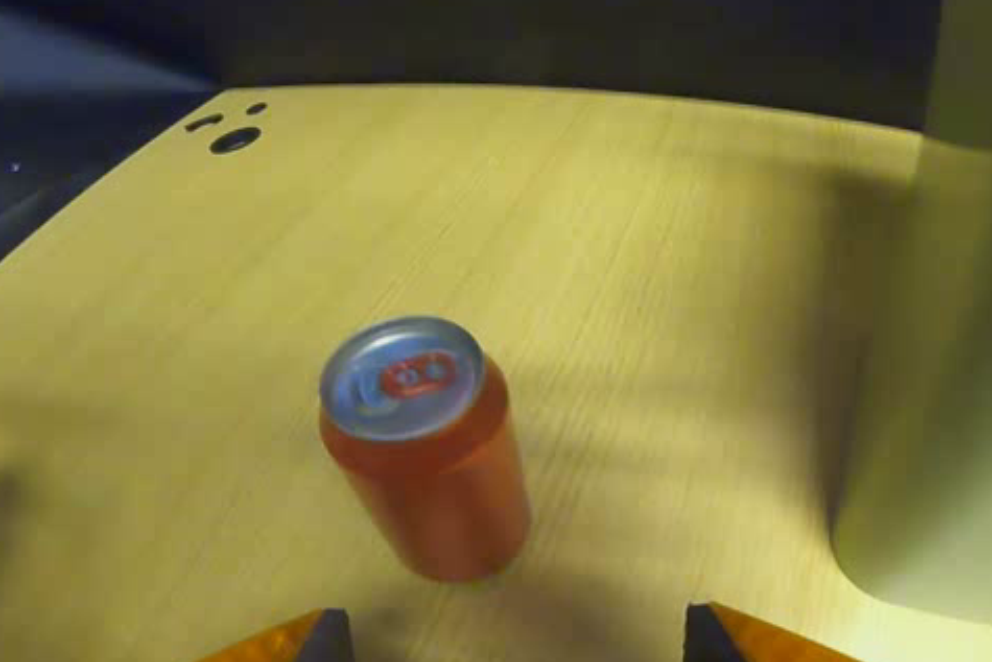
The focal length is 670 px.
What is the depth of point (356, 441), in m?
0.195
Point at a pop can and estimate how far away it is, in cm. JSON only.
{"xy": [429, 450], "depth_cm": 19.5}
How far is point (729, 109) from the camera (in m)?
0.532
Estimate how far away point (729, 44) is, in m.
0.472
